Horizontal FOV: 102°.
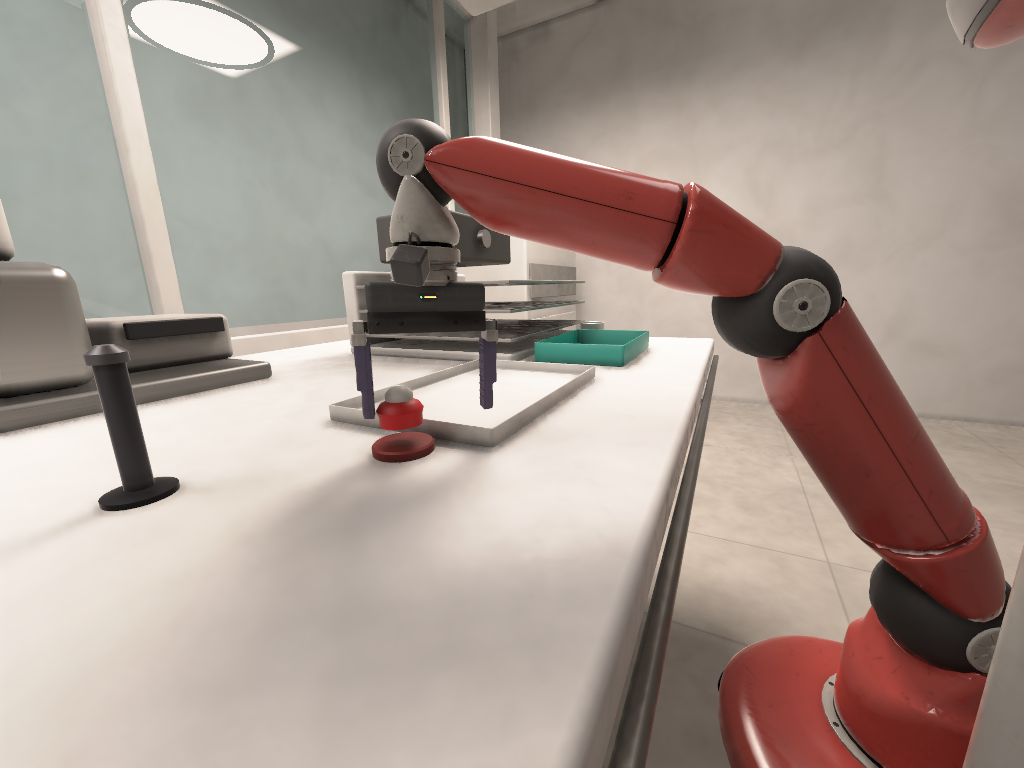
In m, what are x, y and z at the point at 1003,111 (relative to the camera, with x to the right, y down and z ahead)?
(2.831, -1.570, 2.385)

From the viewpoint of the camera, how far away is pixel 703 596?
1.279 m

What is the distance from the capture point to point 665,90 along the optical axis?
3.119 meters

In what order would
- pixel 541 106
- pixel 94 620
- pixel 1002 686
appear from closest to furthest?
pixel 94 620, pixel 1002 686, pixel 541 106

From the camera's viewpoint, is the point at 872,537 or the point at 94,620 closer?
the point at 94,620

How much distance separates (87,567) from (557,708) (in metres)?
0.300

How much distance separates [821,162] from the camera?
279.7 cm

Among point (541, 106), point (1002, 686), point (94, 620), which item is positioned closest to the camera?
point (94, 620)

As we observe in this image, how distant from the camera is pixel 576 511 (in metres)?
0.308

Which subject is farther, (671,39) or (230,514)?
(671,39)

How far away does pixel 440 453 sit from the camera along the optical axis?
42.6 cm

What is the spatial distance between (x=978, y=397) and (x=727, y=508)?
2337mm

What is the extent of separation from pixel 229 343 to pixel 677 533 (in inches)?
36.58

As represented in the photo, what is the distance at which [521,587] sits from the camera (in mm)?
231

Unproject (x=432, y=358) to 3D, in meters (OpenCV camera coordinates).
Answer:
(-0.193, -0.062, 1.006)

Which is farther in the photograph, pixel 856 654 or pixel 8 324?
pixel 8 324

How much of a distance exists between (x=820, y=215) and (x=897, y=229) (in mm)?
442

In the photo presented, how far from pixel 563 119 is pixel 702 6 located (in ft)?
3.796

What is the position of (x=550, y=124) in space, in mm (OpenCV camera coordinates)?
(331, -2228, 3554)

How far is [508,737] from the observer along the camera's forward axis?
0.154m

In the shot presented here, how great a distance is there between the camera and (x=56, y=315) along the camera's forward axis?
592 mm

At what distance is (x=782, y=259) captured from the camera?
0.344 metres

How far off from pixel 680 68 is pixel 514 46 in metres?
1.440
